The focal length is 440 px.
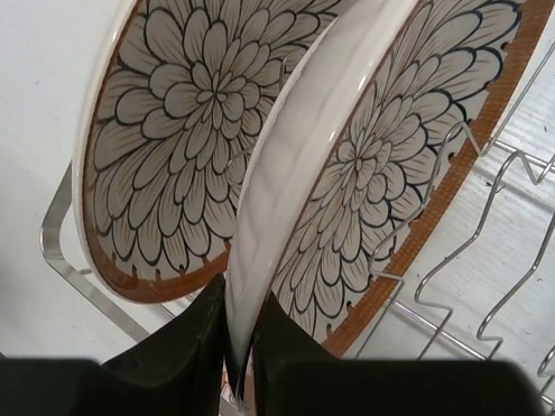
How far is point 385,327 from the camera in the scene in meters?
0.306

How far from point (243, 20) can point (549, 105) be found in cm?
20.9

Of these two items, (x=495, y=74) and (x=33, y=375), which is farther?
(x=495, y=74)

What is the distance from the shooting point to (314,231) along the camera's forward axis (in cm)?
20.6

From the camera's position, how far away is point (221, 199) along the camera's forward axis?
220 millimetres

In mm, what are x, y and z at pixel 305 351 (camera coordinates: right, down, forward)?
(5, 27, 81)

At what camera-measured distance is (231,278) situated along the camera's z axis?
4.27 inches

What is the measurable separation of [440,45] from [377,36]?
0.122m

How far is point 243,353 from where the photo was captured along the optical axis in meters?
0.103

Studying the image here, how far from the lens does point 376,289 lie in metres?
0.252

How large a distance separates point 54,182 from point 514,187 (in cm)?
37.6

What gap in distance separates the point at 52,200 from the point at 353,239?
302 millimetres

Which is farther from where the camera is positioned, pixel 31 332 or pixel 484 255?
pixel 31 332

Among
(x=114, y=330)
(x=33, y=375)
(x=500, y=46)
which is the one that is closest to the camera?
(x=33, y=375)

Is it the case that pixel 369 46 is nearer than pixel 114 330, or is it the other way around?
pixel 369 46

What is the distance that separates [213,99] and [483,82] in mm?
129

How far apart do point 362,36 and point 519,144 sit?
0.248 m

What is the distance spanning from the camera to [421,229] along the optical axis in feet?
0.821

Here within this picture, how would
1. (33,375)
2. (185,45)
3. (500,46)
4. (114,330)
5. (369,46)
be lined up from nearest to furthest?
1. (33,375)
2. (369,46)
3. (185,45)
4. (500,46)
5. (114,330)

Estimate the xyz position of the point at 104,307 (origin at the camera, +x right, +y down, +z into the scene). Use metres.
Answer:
(-0.145, 0.084, 0.357)

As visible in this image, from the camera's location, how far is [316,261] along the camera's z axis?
0.706ft

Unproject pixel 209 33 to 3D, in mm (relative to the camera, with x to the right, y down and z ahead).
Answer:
(-29, -73, 186)

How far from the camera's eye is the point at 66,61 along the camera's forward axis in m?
0.403
